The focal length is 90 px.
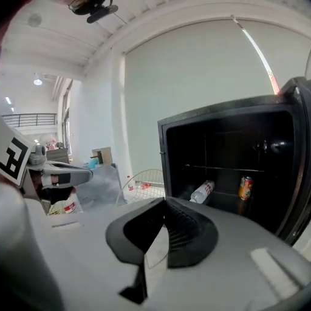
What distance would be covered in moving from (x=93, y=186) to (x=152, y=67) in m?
1.462

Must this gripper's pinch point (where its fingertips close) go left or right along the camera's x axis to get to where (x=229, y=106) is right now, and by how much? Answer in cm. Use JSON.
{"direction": "right", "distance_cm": 16.3}

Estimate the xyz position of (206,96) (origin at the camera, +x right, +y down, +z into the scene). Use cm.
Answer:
(44.0, -51.5, 64.2)

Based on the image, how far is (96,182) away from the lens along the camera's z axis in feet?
2.855

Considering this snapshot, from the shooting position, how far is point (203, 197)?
389 mm

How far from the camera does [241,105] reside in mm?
134

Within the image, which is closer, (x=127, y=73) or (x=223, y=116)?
(x=223, y=116)

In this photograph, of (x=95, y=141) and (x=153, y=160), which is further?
(x=95, y=141)

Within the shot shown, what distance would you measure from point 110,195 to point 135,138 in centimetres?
74.7

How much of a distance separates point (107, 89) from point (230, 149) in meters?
1.449

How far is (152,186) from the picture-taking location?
118.1cm

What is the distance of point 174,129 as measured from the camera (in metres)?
0.312

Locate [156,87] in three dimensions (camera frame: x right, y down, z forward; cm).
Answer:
(-0.3, -73.1, 85.5)

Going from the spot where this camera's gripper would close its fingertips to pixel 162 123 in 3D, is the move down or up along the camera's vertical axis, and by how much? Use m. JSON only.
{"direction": "up", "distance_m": 0.165}

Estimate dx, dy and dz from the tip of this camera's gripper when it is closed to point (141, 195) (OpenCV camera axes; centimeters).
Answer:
(-18.3, 44.2, 96.3)

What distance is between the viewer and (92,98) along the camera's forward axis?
117.7 cm

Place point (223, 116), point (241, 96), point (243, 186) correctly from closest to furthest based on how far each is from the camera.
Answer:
point (223, 116)
point (243, 186)
point (241, 96)

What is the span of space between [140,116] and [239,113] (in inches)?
40.41

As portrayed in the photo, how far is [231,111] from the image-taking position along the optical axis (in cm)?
15.3

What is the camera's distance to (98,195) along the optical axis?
33.95 inches

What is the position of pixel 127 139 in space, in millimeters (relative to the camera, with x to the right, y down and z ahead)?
(-378, -213, 1197)

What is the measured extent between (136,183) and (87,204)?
670mm

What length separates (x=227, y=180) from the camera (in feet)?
1.331

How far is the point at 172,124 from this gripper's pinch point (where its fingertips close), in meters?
0.237

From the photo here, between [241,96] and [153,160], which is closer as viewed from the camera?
[241,96]

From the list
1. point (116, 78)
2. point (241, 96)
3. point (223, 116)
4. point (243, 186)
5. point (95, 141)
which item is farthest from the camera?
point (95, 141)

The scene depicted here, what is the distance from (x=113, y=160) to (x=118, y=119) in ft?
1.673
